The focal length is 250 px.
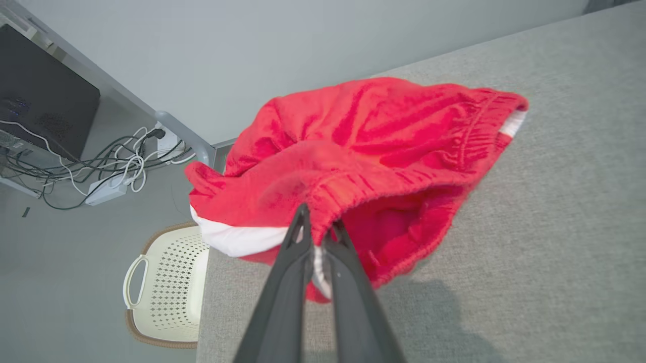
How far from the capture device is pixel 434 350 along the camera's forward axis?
0.149 m

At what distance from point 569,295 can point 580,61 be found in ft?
0.648

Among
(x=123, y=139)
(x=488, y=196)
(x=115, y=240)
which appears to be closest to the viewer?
(x=488, y=196)

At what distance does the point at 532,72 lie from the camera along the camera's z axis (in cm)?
20.8

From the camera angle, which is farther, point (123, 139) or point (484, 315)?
point (123, 139)

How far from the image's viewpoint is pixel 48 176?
3.873 ft

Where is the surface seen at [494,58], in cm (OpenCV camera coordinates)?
(16.1, -12.8, 22.9)

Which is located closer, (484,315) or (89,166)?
(484,315)

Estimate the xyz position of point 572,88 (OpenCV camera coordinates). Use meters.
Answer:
(0.199, -0.084, 0.189)

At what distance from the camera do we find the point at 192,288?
63.7 centimetres

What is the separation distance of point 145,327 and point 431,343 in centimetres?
68.6

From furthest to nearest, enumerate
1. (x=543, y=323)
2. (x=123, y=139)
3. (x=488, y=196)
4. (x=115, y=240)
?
(x=123, y=139)
(x=115, y=240)
(x=488, y=196)
(x=543, y=323)

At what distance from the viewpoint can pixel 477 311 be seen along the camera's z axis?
0.149 metres

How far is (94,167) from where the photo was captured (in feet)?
3.678

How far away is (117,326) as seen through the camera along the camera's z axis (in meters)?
0.756

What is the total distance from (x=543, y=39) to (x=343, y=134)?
0.213 m

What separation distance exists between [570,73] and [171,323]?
2.665 ft

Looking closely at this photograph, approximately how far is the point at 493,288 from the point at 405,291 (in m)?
0.053

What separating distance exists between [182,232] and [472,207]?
25.84 inches

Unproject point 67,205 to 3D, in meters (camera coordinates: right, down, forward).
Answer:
(-1.194, 0.058, 1.095)

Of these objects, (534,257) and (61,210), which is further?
(61,210)

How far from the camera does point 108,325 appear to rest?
77.1cm

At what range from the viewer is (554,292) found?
0.458 ft
